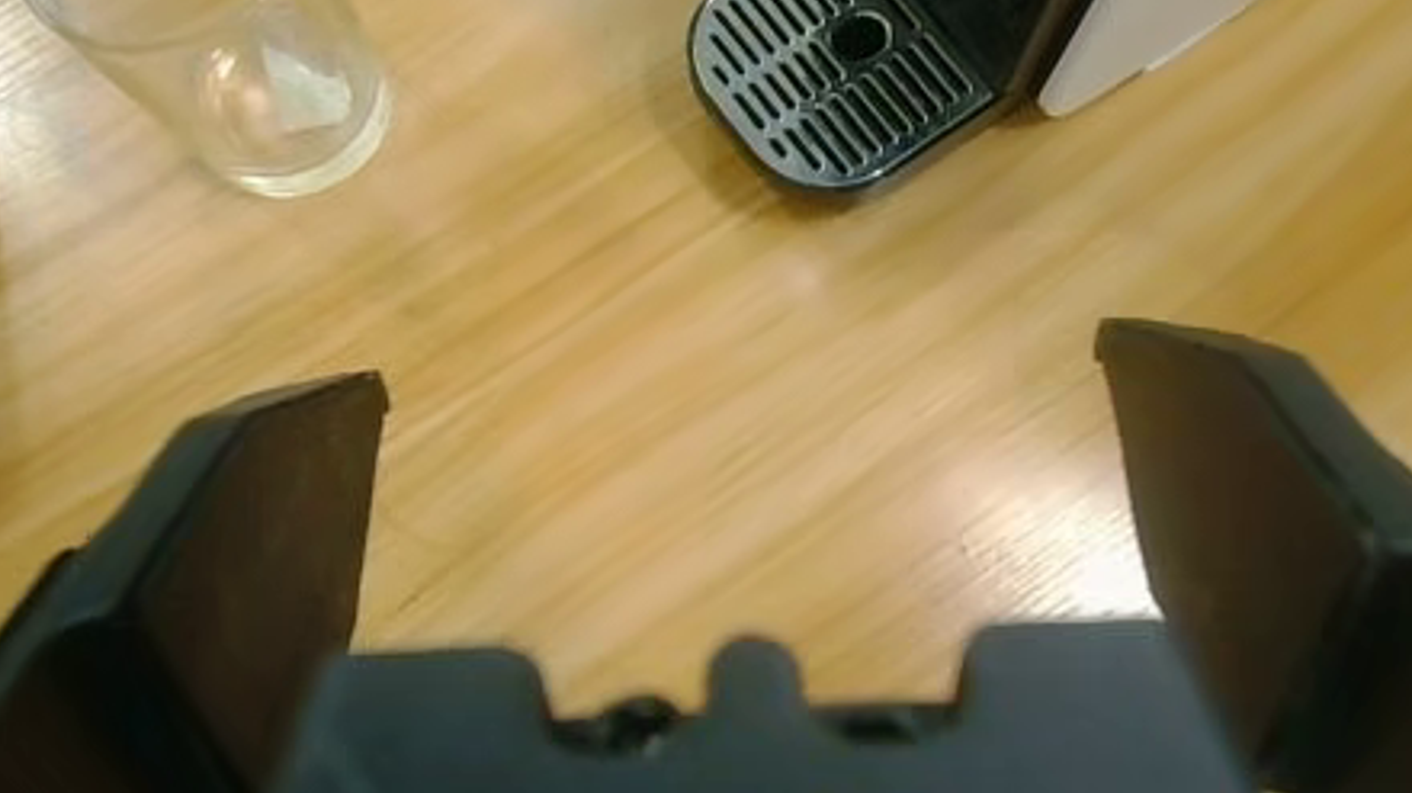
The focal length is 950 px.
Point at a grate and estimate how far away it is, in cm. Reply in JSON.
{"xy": [823, 65], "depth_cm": 29.8}
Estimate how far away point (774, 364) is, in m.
0.30
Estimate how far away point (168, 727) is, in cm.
7.9
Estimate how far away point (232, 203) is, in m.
0.31
